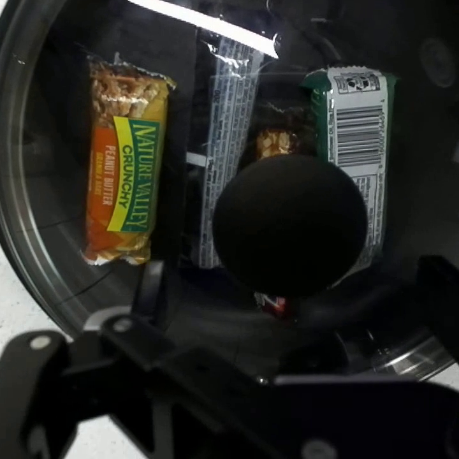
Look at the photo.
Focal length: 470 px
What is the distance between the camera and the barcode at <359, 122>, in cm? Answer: Somewhere near 25.5cm.
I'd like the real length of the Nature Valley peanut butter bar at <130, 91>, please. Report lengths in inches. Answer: My estimate is 4.5in.
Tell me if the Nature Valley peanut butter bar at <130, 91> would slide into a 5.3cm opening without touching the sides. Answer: Yes.
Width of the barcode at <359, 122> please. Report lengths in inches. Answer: 1.0in
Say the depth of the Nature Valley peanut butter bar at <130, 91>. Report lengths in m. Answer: Approximately 0.247m.
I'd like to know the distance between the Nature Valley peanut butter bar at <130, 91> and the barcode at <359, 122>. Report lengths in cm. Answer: It comes to 12.6cm.
